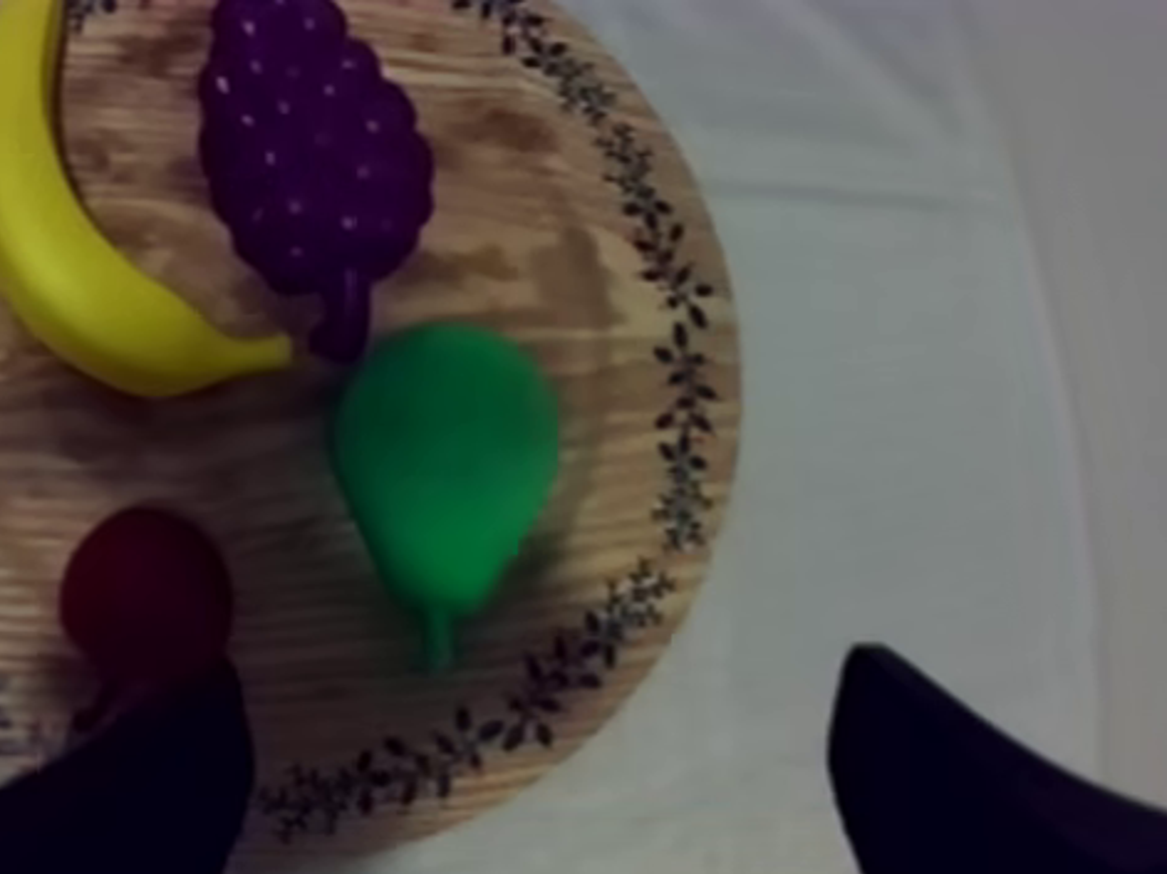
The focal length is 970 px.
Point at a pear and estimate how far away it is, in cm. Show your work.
Position in the image: (444, 471)
Endpoints: (376, 560), (512, 342)
Apparent size = sqrt((512 - 376)^2 + (560 - 342)^2) = 257 px
Real size: about 6.7 cm
Distance = focal length * real size / apparent size = 970 * 6.7 / 257 = 25.3 cm
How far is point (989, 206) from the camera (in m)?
0.406
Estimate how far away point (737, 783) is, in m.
0.330
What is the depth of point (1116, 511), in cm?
41.0
